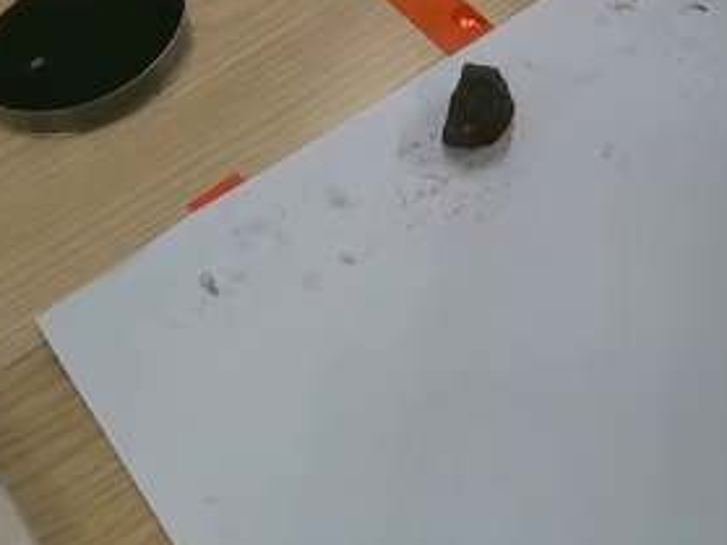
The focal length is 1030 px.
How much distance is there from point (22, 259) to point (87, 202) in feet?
0.094

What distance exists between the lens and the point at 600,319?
0.976 ft

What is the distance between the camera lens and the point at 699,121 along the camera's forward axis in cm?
33.0

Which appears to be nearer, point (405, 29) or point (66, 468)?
point (66, 468)

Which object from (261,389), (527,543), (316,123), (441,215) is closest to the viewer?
(527,543)

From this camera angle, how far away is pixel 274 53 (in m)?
0.361

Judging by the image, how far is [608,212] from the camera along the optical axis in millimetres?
316

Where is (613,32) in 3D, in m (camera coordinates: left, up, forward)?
(-0.082, 0.079, 0.352)

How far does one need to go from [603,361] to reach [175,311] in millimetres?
125

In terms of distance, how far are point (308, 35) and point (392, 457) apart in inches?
6.32

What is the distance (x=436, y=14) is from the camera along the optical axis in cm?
36.4

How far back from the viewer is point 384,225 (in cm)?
32.0

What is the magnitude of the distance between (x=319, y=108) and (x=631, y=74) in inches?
3.99

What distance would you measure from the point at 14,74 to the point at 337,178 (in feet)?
0.427

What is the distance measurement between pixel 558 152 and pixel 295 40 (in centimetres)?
10.2

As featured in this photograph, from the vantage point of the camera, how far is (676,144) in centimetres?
32.7

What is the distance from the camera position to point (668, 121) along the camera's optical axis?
1.086ft

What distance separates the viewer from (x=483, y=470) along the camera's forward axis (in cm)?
27.6

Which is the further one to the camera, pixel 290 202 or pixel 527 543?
pixel 290 202

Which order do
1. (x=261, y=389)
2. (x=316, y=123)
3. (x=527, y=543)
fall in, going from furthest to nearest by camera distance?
1. (x=316, y=123)
2. (x=261, y=389)
3. (x=527, y=543)

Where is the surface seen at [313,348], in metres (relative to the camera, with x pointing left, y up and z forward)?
(0.015, -0.022, 0.299)

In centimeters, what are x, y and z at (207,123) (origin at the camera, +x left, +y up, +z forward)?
(5.3, 5.0, 34.7)

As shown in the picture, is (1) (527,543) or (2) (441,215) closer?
(1) (527,543)
